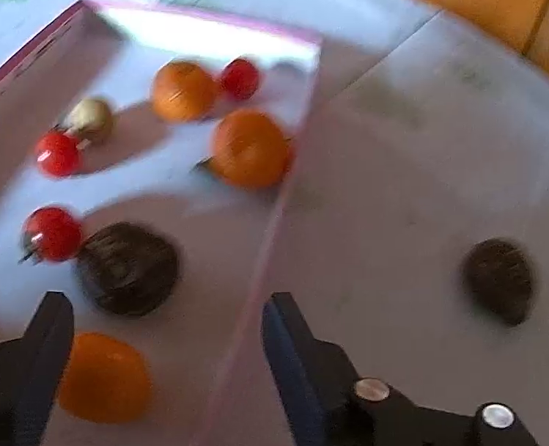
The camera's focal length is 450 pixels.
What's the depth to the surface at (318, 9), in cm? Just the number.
38.0

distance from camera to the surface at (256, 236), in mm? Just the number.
225

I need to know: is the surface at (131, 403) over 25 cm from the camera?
no

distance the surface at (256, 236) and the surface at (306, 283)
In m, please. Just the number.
0.034

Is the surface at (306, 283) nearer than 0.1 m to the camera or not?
no

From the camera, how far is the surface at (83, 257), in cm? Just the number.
17.7

